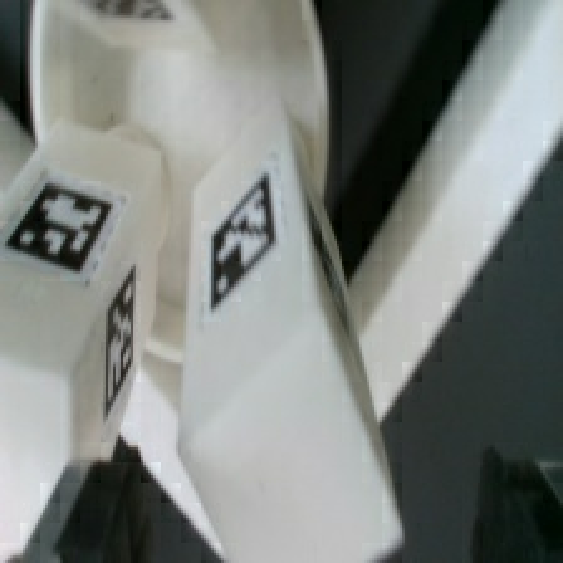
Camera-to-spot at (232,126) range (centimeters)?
15.8 cm

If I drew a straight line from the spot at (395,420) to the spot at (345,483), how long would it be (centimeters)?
12.0 cm

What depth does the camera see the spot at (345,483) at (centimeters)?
8.4 cm

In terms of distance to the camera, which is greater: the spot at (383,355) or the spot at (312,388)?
the spot at (383,355)

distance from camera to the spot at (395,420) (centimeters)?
19.5 cm

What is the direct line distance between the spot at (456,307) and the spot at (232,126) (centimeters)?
11.0 cm

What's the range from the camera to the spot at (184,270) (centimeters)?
17.1 cm

